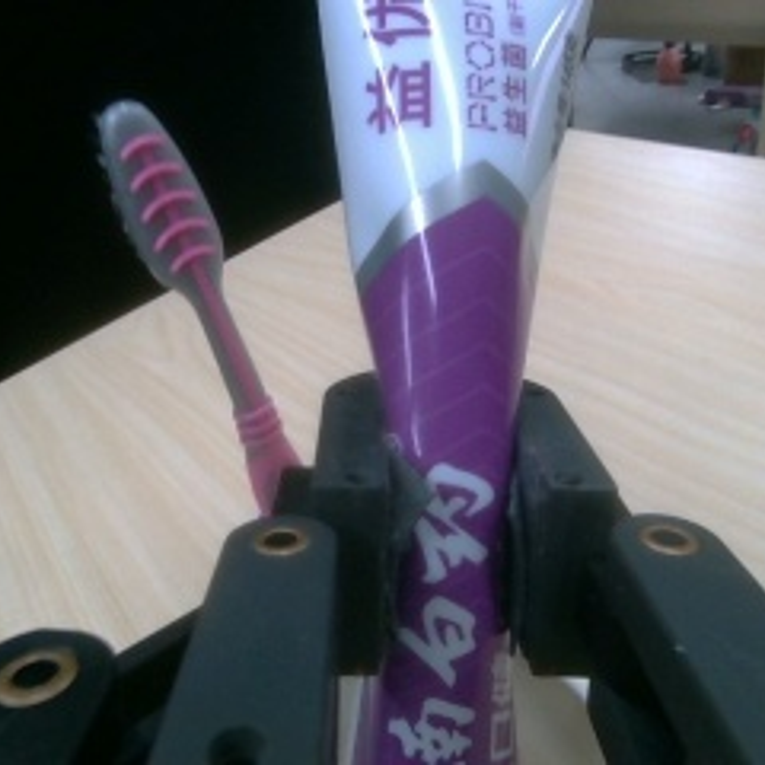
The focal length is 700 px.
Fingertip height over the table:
13.5 cm.
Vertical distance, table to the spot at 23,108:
13.0 cm.
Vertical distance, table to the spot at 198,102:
9.3 cm.
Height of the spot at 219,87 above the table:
9.7 cm.
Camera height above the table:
21.0 cm.
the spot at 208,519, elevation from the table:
0.0 cm.
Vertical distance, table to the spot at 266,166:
3.2 cm.
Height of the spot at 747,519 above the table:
0.0 cm.
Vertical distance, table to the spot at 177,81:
11.1 cm.
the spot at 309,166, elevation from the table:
1.8 cm.
